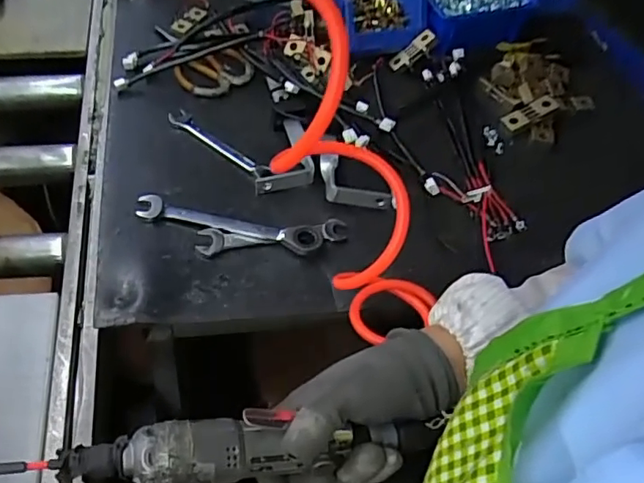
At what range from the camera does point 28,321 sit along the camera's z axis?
1.633 ft

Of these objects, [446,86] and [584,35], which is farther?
[584,35]

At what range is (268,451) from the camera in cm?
35.1

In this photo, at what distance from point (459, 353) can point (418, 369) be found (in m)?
0.039

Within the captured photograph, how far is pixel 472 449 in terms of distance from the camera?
304 millimetres

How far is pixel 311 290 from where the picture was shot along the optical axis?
0.551 m

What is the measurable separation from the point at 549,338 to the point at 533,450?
58 millimetres

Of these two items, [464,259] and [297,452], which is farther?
[464,259]

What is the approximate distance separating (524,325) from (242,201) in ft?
1.212

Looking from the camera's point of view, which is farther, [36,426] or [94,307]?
[94,307]

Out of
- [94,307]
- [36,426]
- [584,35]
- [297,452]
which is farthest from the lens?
[584,35]

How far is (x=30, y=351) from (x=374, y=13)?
0.644 meters

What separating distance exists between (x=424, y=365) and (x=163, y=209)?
32.7cm

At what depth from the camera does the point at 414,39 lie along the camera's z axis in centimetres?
79.4

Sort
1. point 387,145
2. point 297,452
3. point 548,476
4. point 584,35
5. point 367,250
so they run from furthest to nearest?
point 584,35 > point 387,145 > point 367,250 > point 297,452 > point 548,476

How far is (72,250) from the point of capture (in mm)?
551

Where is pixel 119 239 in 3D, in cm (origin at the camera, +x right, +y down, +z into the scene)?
(-21.3, -0.2, 55.5)

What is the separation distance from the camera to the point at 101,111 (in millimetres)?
697

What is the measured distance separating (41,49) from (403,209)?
0.628m

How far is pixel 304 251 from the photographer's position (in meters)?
0.576

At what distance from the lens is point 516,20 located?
0.836m

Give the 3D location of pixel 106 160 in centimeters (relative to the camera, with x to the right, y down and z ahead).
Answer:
(-25.3, -9.4, 62.5)

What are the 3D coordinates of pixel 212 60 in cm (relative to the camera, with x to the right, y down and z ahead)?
(-15.0, -23.8, 74.3)
